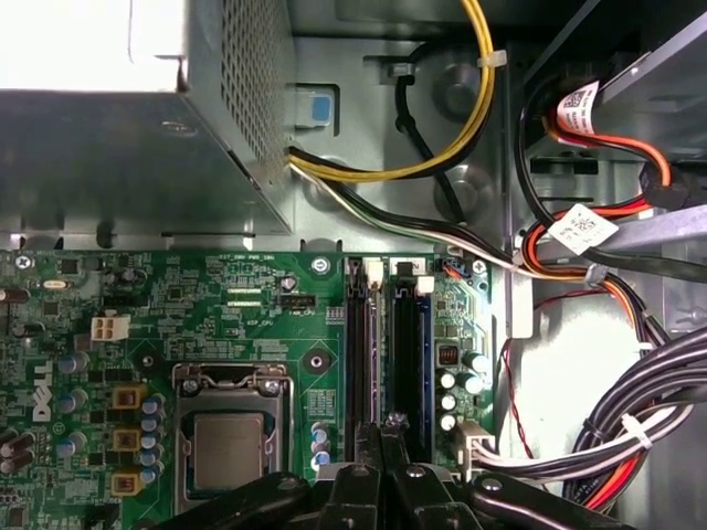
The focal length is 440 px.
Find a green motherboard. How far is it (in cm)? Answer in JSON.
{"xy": [168, 378], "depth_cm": 19.4}
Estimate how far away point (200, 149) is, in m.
0.082
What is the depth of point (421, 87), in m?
0.217
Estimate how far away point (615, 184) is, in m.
0.213
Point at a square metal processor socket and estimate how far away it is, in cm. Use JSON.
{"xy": [227, 444], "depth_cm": 18.9}
